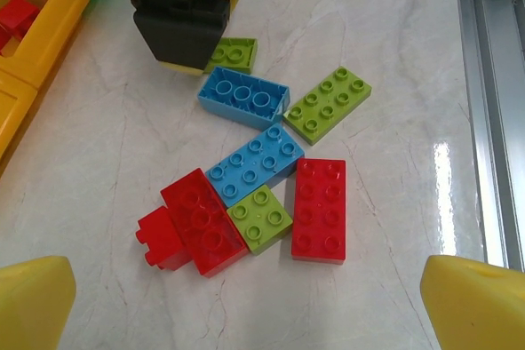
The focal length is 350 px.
(1) sideways move needed to align with the blue brick at (252, 101)?
Solution: Estimate: 0.006 metres to the right.
(2) sideways move needed to align with the small green brick at (341, 92)?
Solution: Estimate: 0.072 metres to the right.
(3) how far ahead along the gripper direction is the blue brick at (252, 101)
Solution: 0.185 metres more.
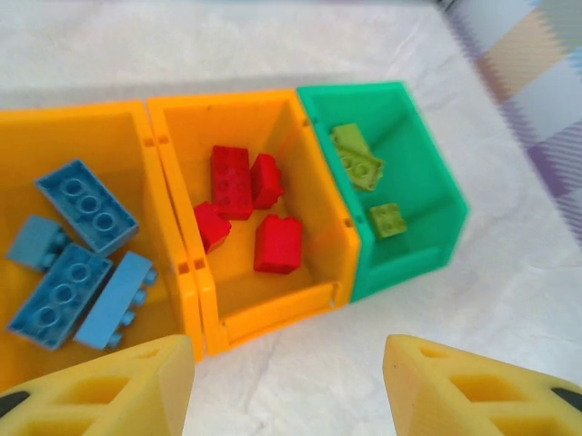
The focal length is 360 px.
(4) sideways move needed to align with the blue brick at (97, 217)?
Solution: Estimate: 0.125 metres to the left.
(5) sideways move needed to align with the small green brick at (388, 222)?
Solution: Estimate: 0.100 metres to the right.
(6) how far ahead along the gripper direction is the blue brick at (97, 217)
Solution: 0.144 metres more.
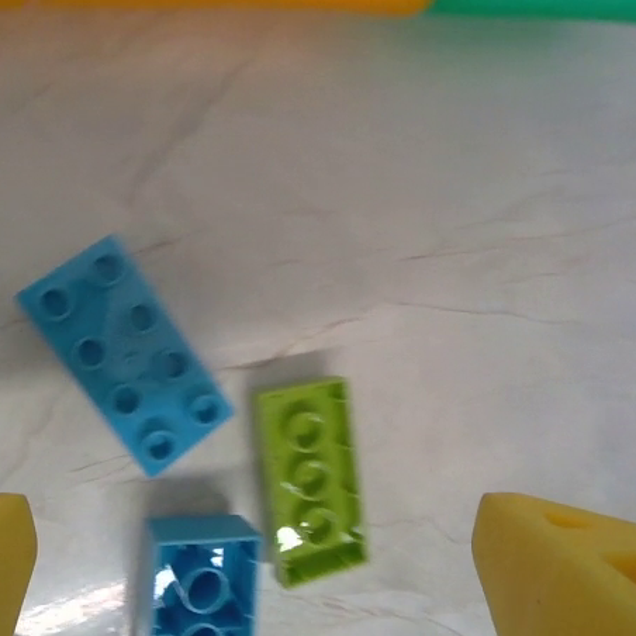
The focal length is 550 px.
(7) sideways move needed to align with the small green brick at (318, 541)?
Solution: Estimate: 0.022 metres to the right.
(8) sideways move needed to align with the blue lego at (96, 311)?
Solution: Estimate: 0.042 metres to the left.
(9) how far ahead along the gripper direction is the small green brick
Solution: 0.062 metres more.
